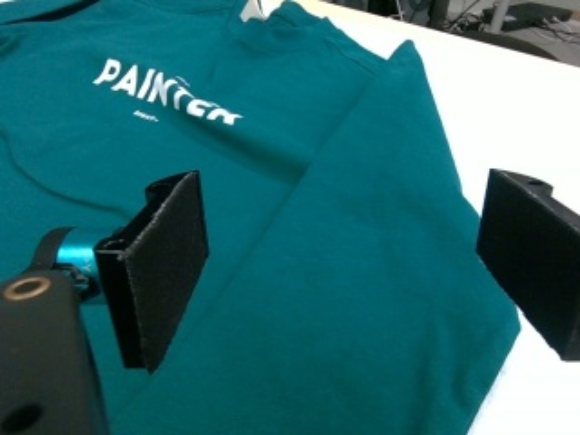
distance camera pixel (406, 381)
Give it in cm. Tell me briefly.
Estimated at 15.6 cm.
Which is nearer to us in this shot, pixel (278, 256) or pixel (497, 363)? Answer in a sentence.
Pretty sure it's pixel (497, 363).
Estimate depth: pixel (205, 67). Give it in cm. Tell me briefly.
Depth: 32.7 cm.
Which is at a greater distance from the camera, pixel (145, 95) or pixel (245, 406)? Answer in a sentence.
It's pixel (145, 95).
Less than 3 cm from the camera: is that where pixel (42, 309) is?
no
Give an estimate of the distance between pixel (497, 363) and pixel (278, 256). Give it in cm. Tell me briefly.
Roughly 10.8 cm.
